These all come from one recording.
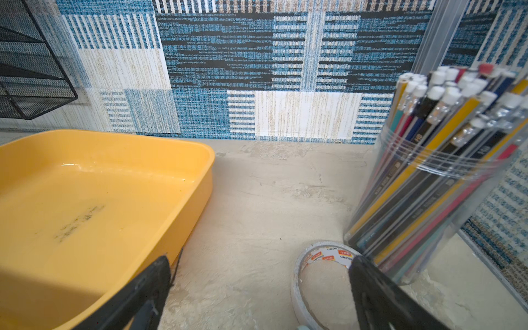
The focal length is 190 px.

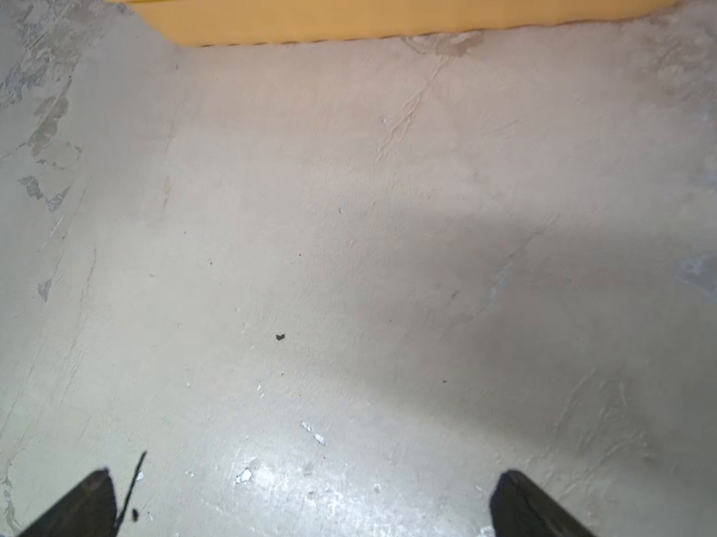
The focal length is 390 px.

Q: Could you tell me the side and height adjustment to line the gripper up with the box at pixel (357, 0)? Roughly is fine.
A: Slide 2 centimeters right and 12 centimeters up.
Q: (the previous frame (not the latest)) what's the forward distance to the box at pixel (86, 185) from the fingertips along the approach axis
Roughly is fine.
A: 21 centimeters in the pointing direction.
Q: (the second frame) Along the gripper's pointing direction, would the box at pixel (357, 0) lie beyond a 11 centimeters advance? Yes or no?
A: Yes
